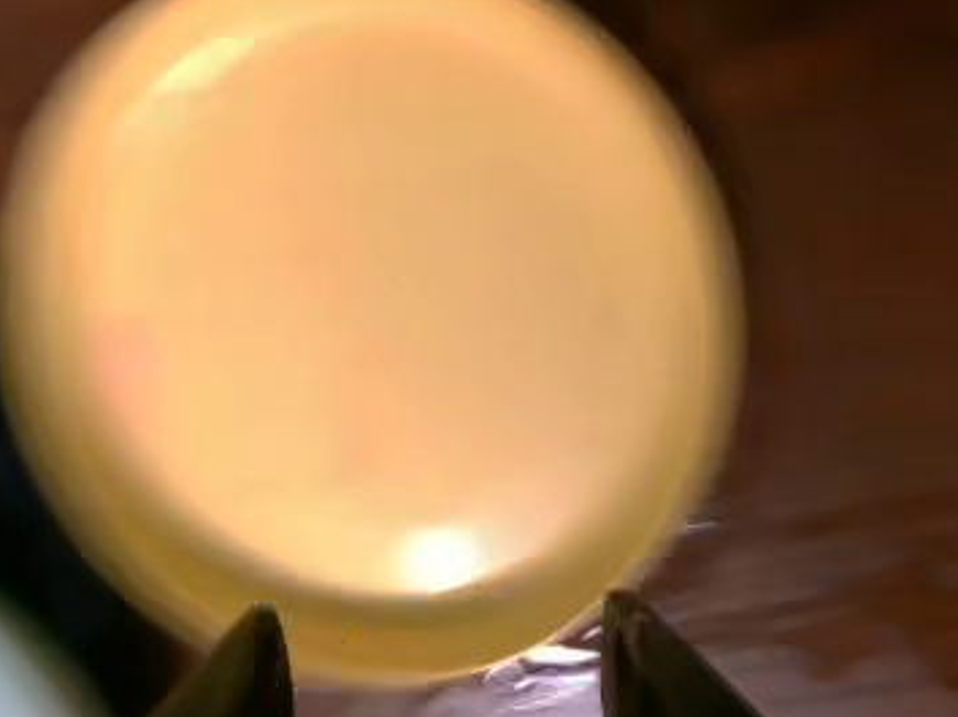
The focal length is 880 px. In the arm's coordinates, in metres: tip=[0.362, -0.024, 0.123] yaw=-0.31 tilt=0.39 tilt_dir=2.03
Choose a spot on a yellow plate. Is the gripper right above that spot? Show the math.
Yellow plate: pixel (369, 282)
Where the gripper would land: (565, 410)
Error right in the image ≈ -0.051 m
Error up in the image ≈ 0.031 m
Image right, in the arm's axes = (cos(yaw), sin(yaw)) = (cos(-0.31), sin(-0.31)) = (0.952, -0.305)
Image up, in the arm's axes = (-sin(yaw), cos(yaw)) = (0.305, 0.952)
Move = error right × image right + error up × image up = -0.051 × (0.952, -0.305) + 0.031 × (0.305, 0.952) = (-0.039, 0.045) m
New position = tip + move = (0.362, -0.024) + (-0.039, 0.045) = (0.323, 0.021) m
Length of the move = √((-0.039)² + 0.045²) = 0.060 m
Lined up (within 0.02 m)? 0.060 ≥ 0.02, so no
